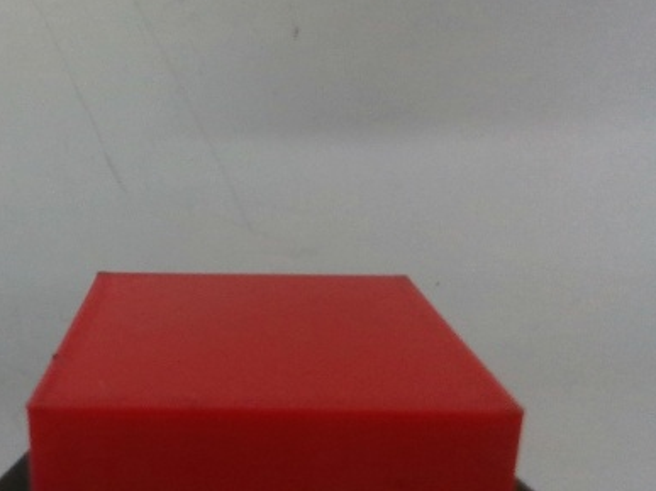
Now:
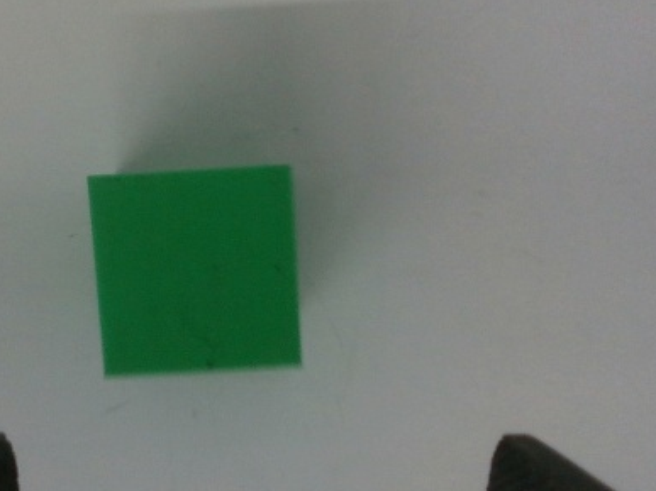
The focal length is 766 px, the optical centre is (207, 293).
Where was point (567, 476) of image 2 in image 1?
on the gripper
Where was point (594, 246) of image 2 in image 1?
out of view
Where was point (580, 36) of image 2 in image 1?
out of view
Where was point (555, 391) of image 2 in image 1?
out of view
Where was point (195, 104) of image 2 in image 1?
out of view
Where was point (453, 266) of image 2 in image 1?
out of view
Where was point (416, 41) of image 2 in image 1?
out of view
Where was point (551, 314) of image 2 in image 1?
out of view
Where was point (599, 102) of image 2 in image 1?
out of view
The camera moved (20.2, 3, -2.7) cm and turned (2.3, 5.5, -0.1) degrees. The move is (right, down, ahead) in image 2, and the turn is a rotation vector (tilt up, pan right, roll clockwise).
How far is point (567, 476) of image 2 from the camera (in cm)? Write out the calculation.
Match in image 1: it moves with the camera, so can't triangulate
Depth ≈ 10.1 cm
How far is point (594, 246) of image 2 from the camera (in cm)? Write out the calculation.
Match in image 1: out of view, so can't triangulate
Depth ≈ 23.6 cm
